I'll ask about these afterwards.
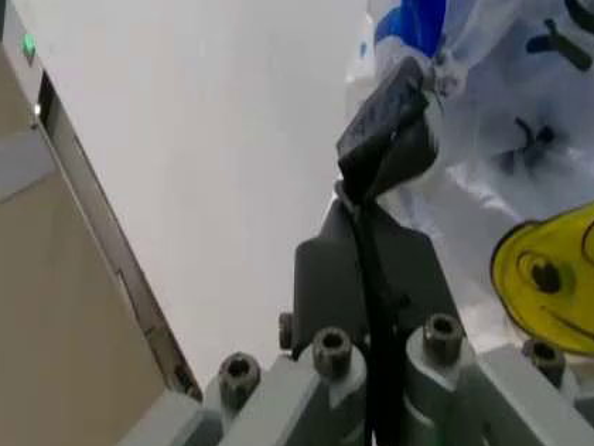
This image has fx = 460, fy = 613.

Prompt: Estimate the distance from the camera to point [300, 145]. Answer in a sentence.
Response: The camera's distance to point [300, 145] comes out to 54.5 centimetres.

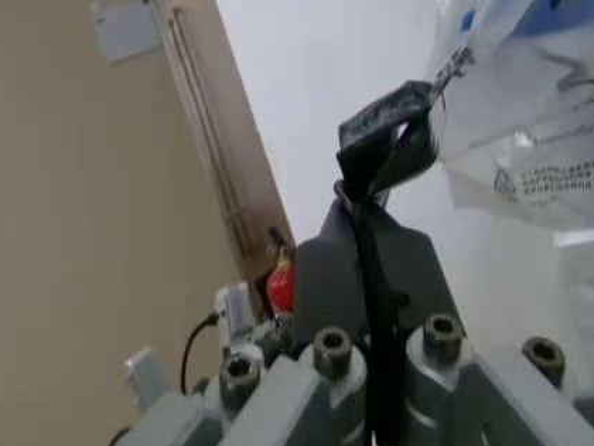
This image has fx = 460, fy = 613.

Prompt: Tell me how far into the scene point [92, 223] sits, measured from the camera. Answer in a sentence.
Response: The z-distance from the camera to point [92, 223] is 196.7 centimetres.

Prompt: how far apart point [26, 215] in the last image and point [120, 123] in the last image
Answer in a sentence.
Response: Point [26, 215] in the last image and point [120, 123] in the last image are 47.8 centimetres apart.

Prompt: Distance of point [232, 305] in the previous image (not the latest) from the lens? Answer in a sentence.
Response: The z-distance from the camera to point [232, 305] in the previous image (not the latest) is 73.7 centimetres.

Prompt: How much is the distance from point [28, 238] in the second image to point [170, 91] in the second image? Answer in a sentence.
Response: The distance separating point [28, 238] in the second image and point [170, 91] in the second image is roughly 76.8 centimetres.

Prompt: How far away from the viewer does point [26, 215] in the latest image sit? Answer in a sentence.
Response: The z-distance from the camera to point [26, 215] in the latest image is 186.7 centimetres.

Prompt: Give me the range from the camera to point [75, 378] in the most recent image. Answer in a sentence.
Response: Seen from the camera, point [75, 378] in the most recent image lies at a depth of 189.2 centimetres.

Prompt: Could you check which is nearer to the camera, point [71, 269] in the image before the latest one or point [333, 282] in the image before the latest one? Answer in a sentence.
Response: Comparing point [71, 269] in the image before the latest one with point [333, 282] in the image before the latest one, the nearer to the camera is point [333, 282] in the image before the latest one.

